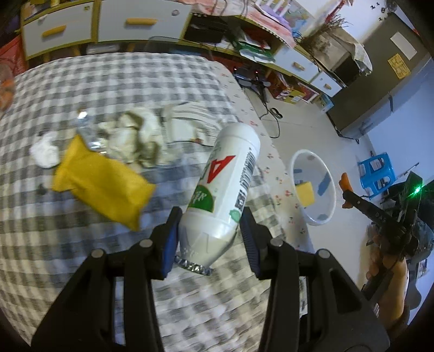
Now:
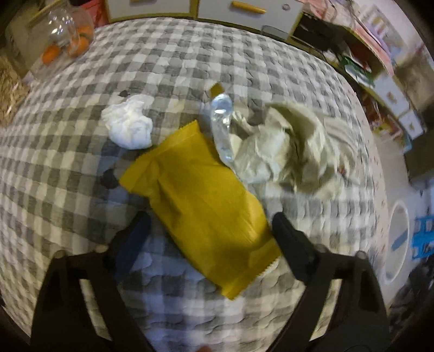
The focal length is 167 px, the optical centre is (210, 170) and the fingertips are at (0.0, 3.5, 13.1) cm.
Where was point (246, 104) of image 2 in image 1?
[113, 117]
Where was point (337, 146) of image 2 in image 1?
[188, 124]
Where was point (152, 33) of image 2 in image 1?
[53, 78]
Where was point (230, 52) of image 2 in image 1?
[106, 80]
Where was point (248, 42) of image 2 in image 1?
[122, 65]
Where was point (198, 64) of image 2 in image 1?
[82, 98]
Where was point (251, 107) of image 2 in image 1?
[116, 118]
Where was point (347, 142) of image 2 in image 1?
[196, 118]
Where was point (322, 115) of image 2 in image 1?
[172, 106]
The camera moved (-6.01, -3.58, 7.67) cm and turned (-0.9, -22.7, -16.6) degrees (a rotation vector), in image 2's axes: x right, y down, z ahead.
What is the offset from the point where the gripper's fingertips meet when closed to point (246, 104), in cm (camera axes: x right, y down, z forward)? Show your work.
Same point in image 1: (113, 117)
Lens distortion: too large to triangulate
Depth ≈ 15.4 cm
Right of the camera ≈ 3.7 cm
Down from the camera ≈ -6.6 cm
From the fingertips = (right, down, depth) - fingertips = (3.7, -6.6, 15.4) - (0.0, 3.5, 13.1) = (3.7, -10.1, 2.3) cm
If I closed now, would that point be between the fingertips? no
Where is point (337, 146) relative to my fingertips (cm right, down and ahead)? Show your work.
Same point in image 1: (188, 124)
Lens distortion: too large to triangulate
Depth ≈ 14.1 cm
Right of the camera ≈ 13.7 cm
Down from the camera ≈ -2.6 cm
From the fingertips = (right, down, depth) - fingertips = (13.7, -2.6, 14.1) - (0.0, 3.5, 13.1) = (13.7, -6.1, 1.0) cm
If I closed now, would that point be between the fingertips? no
